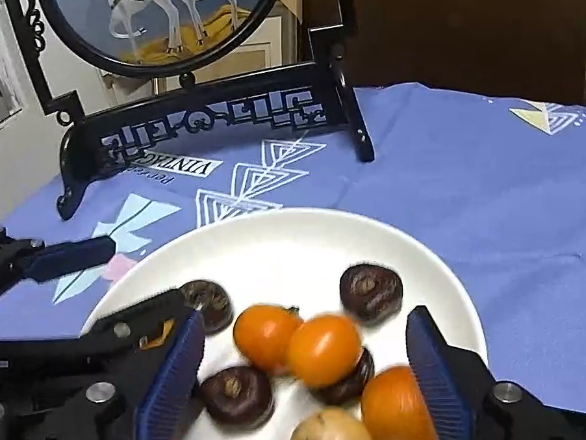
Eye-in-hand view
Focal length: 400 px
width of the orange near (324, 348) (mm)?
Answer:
38 millimeters
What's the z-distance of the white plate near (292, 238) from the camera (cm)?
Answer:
30.8 centimeters
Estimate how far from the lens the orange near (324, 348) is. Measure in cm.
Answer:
17.7 centimeters
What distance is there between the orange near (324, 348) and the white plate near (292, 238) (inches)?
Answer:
5.5 inches
